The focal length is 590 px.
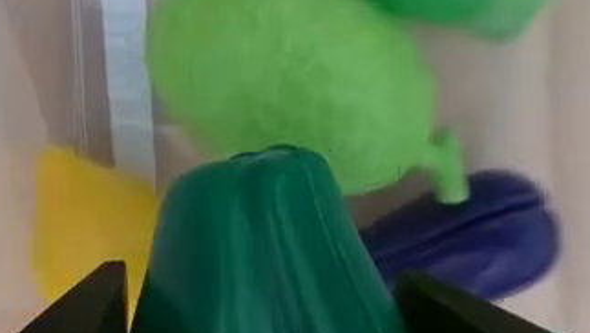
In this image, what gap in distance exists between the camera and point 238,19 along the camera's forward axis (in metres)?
0.128

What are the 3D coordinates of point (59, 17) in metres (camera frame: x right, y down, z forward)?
(-0.068, -0.043, 0.165)

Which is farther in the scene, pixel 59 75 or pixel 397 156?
pixel 59 75

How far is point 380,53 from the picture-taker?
5.23 inches

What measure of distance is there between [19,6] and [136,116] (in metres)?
0.045

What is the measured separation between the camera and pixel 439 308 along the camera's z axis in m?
0.095

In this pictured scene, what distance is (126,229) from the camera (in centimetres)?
15.0

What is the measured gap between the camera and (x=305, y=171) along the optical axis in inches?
3.89

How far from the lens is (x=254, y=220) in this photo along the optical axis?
9.3cm

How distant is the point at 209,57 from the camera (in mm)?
129

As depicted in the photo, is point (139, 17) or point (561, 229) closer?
point (139, 17)

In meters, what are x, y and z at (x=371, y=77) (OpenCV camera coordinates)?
(0.016, -0.019, 0.132)

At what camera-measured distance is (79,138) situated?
176mm

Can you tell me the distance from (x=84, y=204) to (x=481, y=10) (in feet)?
0.347

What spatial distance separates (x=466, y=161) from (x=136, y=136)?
0.104 meters

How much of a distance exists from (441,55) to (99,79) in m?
0.101

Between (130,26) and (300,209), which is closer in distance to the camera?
(300,209)

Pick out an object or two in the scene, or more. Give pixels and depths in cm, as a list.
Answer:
- dark green toy pepper (260, 324): 8.6 cm
